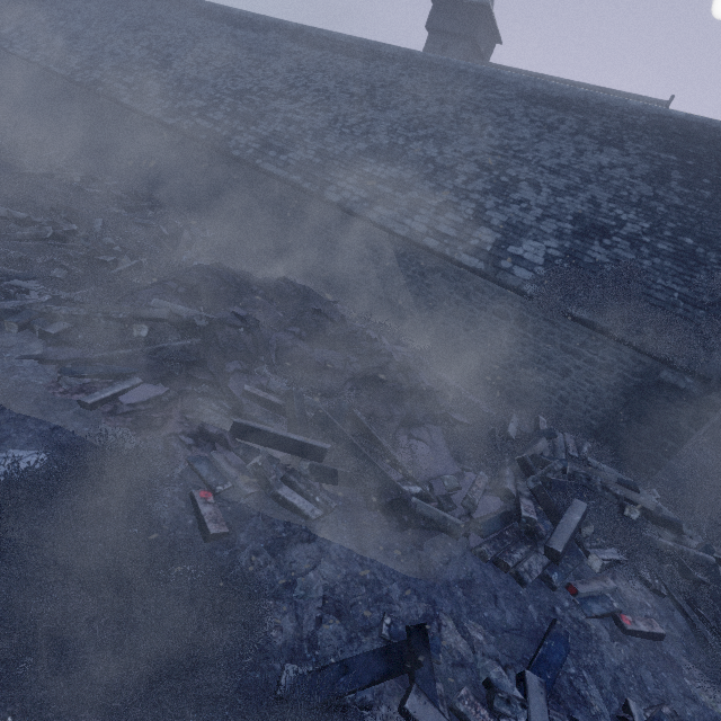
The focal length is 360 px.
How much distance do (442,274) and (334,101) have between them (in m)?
9.41

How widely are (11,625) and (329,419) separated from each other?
12.2 feet

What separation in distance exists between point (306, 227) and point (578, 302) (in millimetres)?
8711

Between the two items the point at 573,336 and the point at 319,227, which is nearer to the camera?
the point at 573,336

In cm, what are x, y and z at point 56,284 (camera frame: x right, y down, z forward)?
(-565, -141, 670)

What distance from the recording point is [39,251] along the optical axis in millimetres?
7789

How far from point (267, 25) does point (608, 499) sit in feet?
82.6

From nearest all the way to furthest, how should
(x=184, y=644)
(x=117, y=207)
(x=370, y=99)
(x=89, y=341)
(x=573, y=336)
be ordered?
1. (x=184, y=644)
2. (x=89, y=341)
3. (x=573, y=336)
4. (x=117, y=207)
5. (x=370, y=99)

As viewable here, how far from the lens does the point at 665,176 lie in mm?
10422

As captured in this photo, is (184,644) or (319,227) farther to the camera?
(319,227)

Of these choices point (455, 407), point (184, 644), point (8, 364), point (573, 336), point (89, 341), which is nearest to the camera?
point (184, 644)

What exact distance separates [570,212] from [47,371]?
12.4 meters

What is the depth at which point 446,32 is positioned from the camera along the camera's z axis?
79.8ft

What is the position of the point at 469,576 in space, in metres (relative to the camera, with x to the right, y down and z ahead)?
(1.42, 2.82, 4.71)

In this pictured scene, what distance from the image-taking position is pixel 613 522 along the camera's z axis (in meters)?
6.18

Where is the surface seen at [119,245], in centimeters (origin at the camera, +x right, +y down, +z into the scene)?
(-617, -296, 924)

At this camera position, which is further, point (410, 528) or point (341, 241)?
point (341, 241)

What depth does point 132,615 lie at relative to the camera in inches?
113

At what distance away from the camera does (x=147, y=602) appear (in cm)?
311

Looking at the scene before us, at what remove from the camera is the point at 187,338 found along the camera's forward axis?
6434 mm

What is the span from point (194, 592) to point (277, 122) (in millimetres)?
15747

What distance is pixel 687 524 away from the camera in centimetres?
633

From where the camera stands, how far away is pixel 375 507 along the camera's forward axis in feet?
16.8
